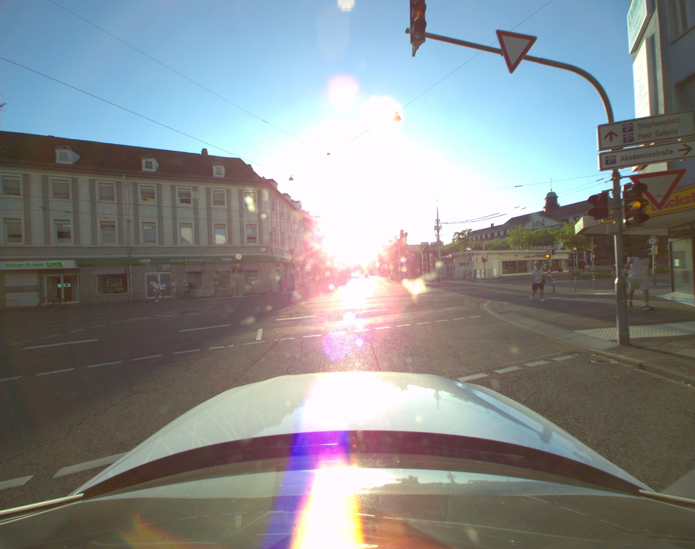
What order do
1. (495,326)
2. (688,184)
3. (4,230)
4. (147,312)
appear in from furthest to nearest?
(4,230)
(147,312)
(688,184)
(495,326)

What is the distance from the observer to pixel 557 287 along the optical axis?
718 inches

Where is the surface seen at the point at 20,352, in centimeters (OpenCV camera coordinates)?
(-833, 197, 653)

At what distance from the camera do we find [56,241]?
21411mm

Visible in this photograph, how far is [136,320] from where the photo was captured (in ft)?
35.9

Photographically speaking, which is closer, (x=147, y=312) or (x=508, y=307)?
(x=508, y=307)

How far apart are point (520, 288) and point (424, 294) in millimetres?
7653

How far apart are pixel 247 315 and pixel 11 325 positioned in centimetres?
1042

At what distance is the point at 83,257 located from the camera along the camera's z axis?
2184 centimetres

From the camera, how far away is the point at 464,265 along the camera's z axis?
128ft

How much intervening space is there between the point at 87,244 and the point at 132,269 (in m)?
3.74

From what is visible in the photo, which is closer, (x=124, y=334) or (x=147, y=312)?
(x=124, y=334)

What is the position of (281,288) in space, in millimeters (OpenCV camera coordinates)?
(-8162, 1788, 30119)

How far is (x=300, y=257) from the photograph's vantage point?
40006 millimetres

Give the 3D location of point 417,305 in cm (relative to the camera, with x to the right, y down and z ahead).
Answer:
(300, 146, 1194)

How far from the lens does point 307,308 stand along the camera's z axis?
11971 millimetres

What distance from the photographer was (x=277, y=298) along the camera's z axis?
1906 centimetres

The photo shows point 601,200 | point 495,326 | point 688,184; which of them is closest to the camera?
point 601,200

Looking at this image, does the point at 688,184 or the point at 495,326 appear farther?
the point at 688,184

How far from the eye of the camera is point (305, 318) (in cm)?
928

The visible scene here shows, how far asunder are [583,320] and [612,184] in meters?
3.80

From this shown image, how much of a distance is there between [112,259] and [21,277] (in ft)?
19.3

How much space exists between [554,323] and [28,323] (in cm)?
2026
